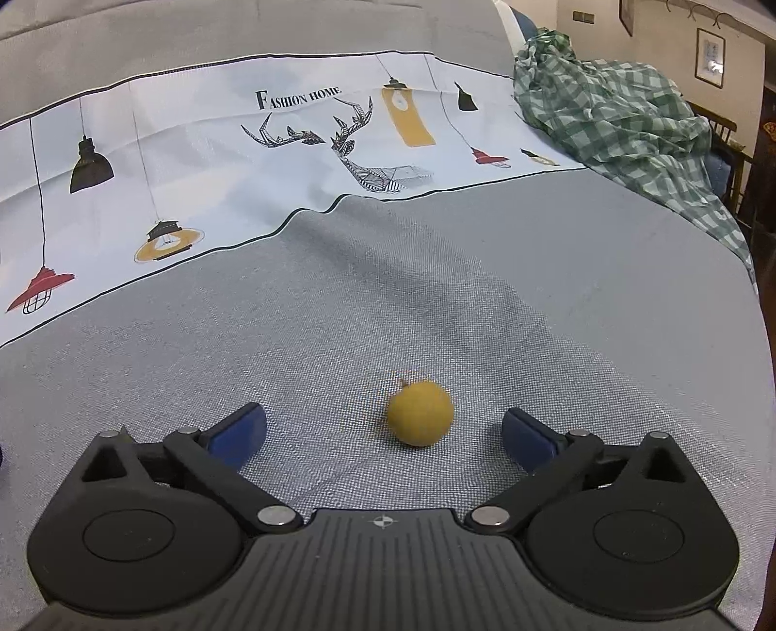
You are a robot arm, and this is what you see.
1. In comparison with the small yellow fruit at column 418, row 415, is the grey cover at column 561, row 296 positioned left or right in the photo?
right
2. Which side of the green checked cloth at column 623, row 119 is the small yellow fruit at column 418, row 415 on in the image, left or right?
left
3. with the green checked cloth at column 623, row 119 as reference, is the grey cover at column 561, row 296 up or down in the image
down
